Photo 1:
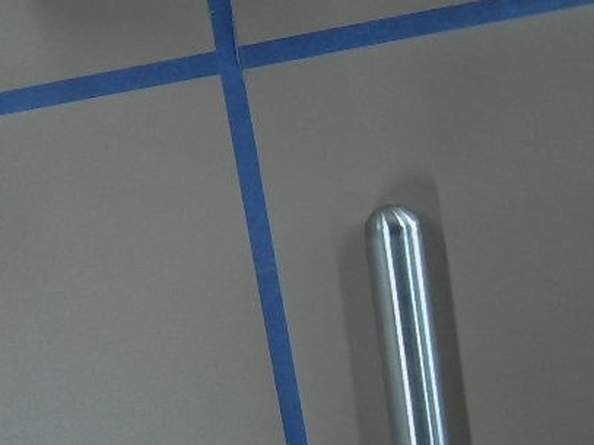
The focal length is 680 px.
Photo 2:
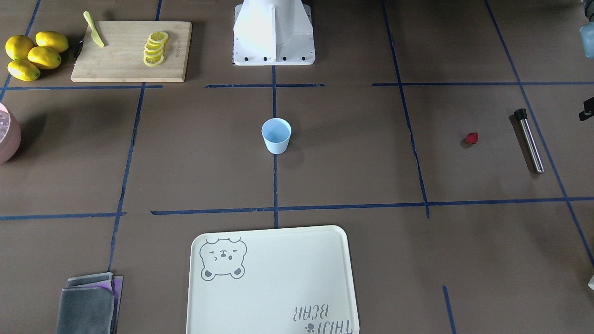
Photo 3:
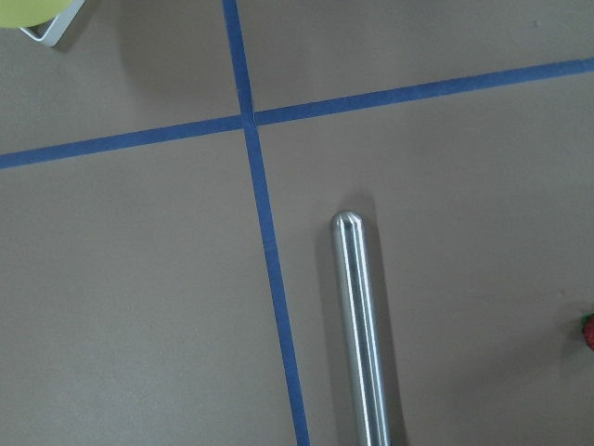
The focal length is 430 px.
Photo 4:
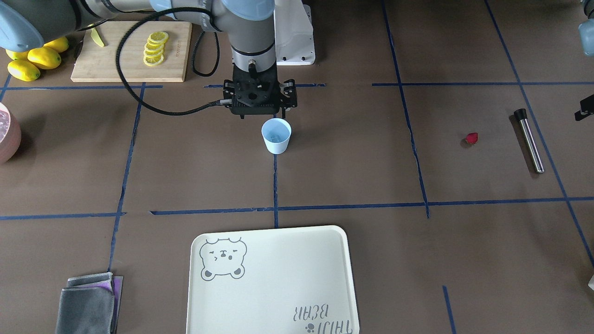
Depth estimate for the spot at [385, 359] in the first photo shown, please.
~0.294 metres.

